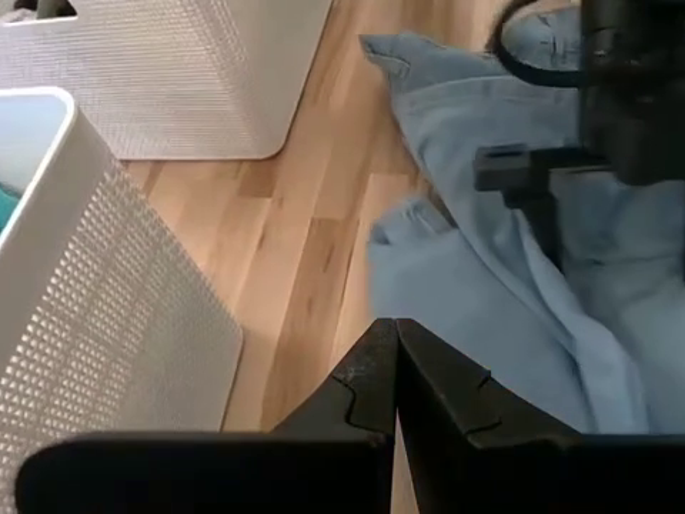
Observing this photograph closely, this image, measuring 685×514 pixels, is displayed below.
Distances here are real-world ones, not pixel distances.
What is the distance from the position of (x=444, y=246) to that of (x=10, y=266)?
260mm

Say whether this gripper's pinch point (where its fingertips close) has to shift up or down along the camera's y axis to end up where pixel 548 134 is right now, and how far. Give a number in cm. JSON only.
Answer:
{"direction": "up", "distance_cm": 11.4}

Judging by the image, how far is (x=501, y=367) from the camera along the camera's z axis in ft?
0.948

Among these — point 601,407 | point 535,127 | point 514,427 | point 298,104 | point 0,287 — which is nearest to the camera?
point 514,427

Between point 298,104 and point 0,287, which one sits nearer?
point 0,287

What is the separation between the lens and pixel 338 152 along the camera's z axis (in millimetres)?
450

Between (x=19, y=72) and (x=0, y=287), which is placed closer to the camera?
(x=0, y=287)

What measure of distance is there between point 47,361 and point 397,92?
340mm

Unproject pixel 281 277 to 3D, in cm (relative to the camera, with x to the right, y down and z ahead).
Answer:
(-5.1, 1.8, 39.3)

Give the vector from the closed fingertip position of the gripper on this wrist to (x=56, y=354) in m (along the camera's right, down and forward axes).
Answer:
(-0.141, 0.024, 0.099)

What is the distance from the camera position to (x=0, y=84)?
43.6 centimetres

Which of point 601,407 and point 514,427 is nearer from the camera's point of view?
point 514,427

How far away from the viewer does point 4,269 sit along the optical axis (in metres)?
0.179

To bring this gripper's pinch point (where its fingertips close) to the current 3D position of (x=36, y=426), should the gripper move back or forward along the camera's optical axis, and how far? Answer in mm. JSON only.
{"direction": "forward", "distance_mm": 91}

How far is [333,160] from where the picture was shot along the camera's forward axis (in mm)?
446

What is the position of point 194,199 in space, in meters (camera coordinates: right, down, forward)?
(-0.145, -0.057, 0.461)

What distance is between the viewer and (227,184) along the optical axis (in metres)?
0.462

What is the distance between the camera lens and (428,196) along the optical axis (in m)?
0.399

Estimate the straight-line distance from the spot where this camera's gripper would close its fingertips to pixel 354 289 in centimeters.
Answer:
26.2

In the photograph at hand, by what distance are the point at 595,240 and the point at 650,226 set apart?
3.5cm

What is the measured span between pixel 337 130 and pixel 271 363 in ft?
0.786

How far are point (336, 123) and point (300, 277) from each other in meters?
0.177

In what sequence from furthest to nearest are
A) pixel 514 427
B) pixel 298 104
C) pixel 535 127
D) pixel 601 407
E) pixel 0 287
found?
pixel 298 104
pixel 535 127
pixel 601 407
pixel 0 287
pixel 514 427

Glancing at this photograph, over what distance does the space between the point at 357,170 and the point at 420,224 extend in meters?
0.100

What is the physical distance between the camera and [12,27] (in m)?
0.364

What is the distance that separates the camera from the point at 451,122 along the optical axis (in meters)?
0.378

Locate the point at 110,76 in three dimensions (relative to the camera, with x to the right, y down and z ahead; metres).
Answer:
(-0.192, -0.150, 0.388)
